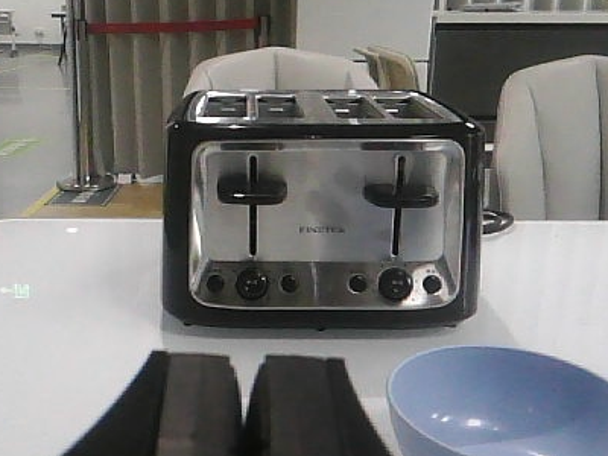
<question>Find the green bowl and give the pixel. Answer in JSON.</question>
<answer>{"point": null}</answer>
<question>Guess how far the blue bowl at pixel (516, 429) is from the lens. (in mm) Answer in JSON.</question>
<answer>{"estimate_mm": 472}</answer>
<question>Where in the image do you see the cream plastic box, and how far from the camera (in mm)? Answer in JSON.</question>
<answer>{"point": null, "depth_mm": null}</answer>
